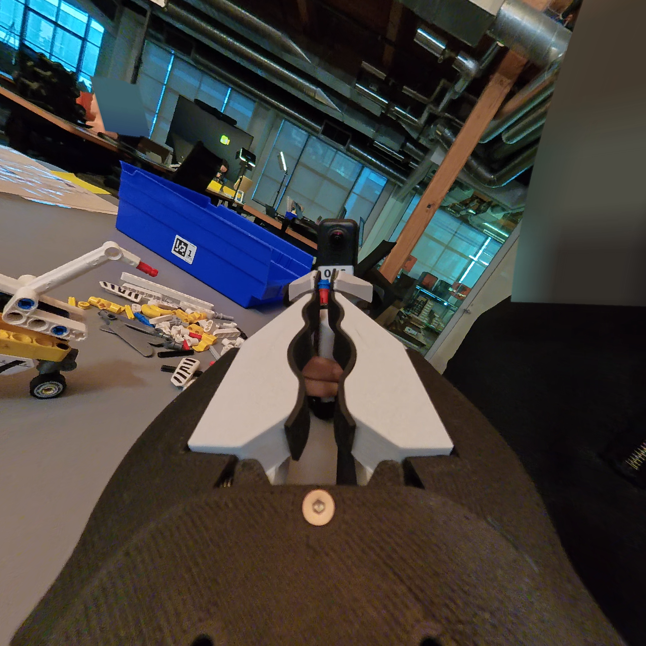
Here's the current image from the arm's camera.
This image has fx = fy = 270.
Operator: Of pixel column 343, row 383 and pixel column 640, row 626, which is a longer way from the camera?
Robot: Pixel column 640, row 626
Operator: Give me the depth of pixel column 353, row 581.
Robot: Approx. 4.2 cm
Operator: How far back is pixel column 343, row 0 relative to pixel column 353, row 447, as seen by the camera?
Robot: Approx. 294.7 cm
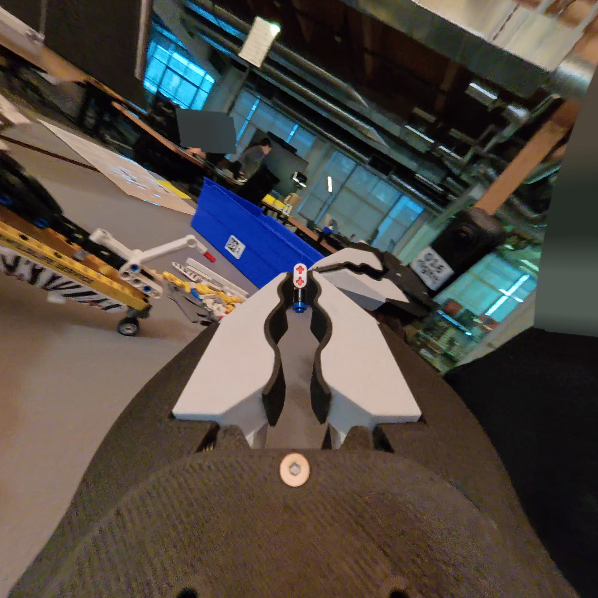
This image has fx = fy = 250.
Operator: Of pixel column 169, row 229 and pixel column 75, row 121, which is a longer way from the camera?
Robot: Pixel column 75, row 121
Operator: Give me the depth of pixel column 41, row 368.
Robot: Approx. 14.6 cm
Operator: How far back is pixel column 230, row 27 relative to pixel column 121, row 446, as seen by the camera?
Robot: Approx. 439.4 cm
